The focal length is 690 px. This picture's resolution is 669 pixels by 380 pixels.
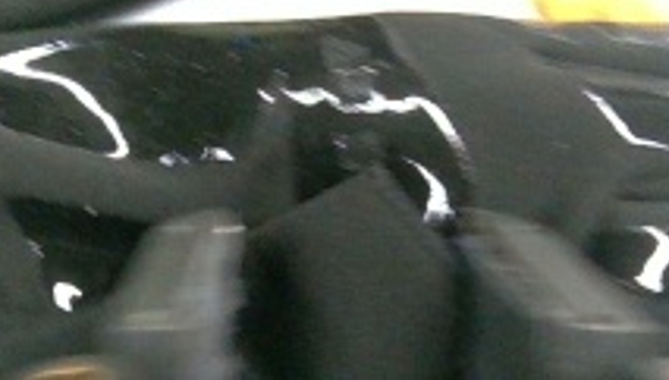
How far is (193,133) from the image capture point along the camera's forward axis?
121 mm

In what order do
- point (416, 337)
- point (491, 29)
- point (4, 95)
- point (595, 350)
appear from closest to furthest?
point (595, 350), point (416, 337), point (4, 95), point (491, 29)

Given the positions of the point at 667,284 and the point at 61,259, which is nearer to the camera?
the point at 61,259

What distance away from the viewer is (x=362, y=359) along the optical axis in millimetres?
94

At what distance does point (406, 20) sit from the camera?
15.1 centimetres

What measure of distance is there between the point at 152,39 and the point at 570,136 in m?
0.086

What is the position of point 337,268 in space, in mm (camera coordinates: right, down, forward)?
(0, 11, 96)

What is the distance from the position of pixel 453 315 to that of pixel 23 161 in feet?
0.234

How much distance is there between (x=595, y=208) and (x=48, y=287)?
10.1 centimetres

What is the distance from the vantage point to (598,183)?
0.460 ft

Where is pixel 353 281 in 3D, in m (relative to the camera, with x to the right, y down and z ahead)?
(0.002, 0.013, 0.096)

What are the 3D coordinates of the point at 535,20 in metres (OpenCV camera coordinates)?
(0.047, -0.040, 0.167)

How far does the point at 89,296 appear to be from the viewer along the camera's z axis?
0.099 m

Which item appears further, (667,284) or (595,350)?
(667,284)

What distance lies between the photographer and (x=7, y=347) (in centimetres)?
9.2

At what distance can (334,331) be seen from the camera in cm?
9.4

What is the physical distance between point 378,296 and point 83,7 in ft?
0.295

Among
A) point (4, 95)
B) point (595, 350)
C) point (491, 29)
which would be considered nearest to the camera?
point (595, 350)

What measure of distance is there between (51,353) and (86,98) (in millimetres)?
48

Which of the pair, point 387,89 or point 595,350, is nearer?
point 595,350

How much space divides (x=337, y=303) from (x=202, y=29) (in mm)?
67

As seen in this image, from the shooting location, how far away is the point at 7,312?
9.5 centimetres

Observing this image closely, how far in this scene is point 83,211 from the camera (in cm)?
10.6
